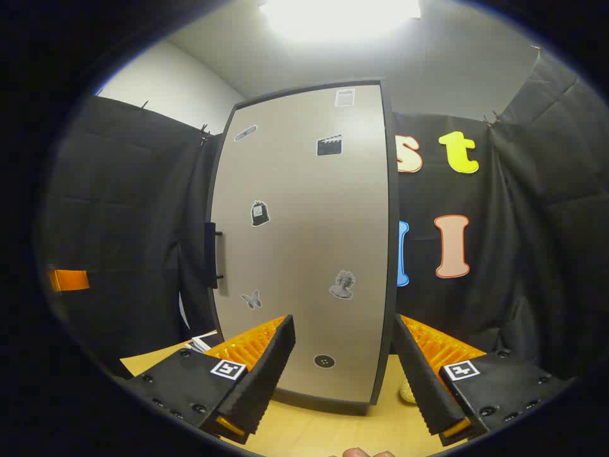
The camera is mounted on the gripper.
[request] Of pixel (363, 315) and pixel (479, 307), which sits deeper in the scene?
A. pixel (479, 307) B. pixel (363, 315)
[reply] A
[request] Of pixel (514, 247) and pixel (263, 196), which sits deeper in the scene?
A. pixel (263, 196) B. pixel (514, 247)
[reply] B
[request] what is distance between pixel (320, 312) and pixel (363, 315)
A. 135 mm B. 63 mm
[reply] B
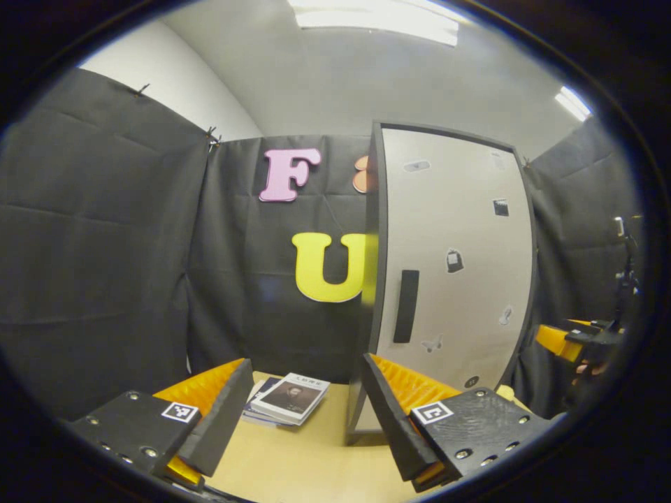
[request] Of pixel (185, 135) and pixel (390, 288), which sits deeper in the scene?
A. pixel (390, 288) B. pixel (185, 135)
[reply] B
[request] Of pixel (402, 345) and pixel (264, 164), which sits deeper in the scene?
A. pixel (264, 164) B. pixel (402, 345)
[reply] A
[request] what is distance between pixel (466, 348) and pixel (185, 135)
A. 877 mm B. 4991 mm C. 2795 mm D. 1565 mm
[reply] D
